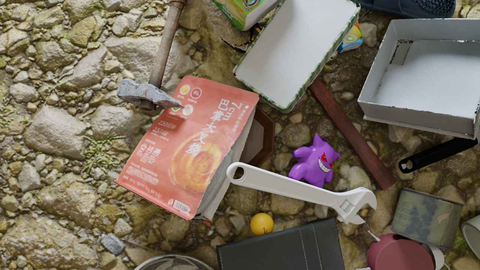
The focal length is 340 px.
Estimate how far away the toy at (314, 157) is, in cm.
57.5
